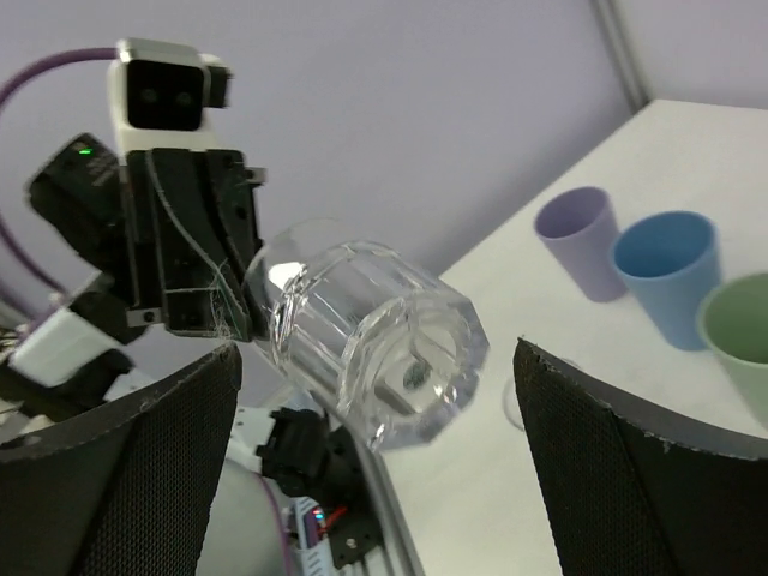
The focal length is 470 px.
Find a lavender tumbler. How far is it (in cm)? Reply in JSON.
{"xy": [588, 234], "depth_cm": 50.0}
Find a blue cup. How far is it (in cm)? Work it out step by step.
Pixel: (665, 255)
Edge pixels: (660, 214), (676, 347)
Apparent size = sqrt((676 - 660)^2 + (347 - 214)^2) = 134 px
Real size ≈ 13.8 cm
Depth = focal length * real size / apparent size = 470 * 13.8 / 134 = 48.4 cm
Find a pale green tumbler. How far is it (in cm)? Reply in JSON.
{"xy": [732, 323], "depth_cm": 36.9}
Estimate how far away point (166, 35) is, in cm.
61.7
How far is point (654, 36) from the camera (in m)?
0.72
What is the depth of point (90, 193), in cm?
26.8
